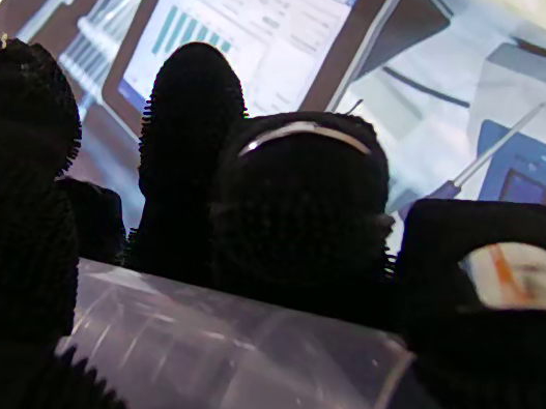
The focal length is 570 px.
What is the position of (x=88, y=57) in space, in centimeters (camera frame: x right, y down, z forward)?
(-30.6, -24.5, 89.5)

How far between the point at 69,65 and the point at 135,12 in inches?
5.64

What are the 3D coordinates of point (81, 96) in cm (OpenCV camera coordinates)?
(-31.3, -17.7, 88.2)

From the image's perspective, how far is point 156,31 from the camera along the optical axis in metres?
0.865

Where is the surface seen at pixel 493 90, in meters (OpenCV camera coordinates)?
(0.231, -0.123, 0.661)

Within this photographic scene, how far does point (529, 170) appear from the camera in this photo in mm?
614

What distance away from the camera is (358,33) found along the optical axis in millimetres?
754

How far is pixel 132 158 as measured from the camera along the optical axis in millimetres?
809

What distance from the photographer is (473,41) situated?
690 mm

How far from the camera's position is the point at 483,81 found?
26.33 inches

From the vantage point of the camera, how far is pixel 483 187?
0.625m

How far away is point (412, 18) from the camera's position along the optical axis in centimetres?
73.2

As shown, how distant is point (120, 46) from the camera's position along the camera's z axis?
0.879 meters
